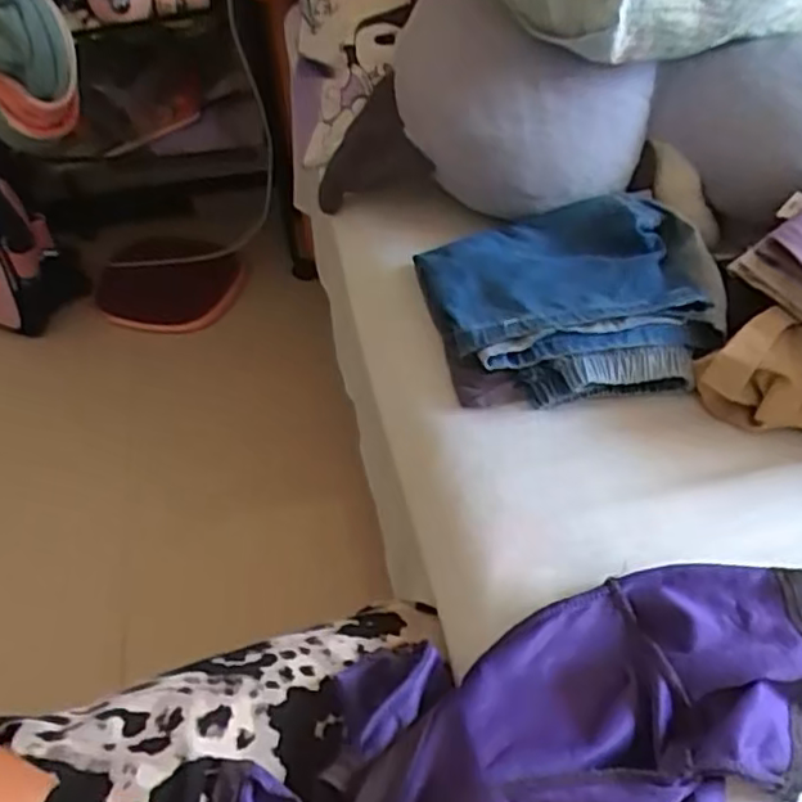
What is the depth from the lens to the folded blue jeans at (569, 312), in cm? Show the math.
Edge pixels: (424, 299), (726, 299)
Actual size parallel to the image plane ~ 24.3 cm
Apparent size = 726 - 424 = 302 px
Focal length ~ 780 px
Depth = focal length * actual size / apparent size = 780 * 24.3 / 302 = 62.8 cm
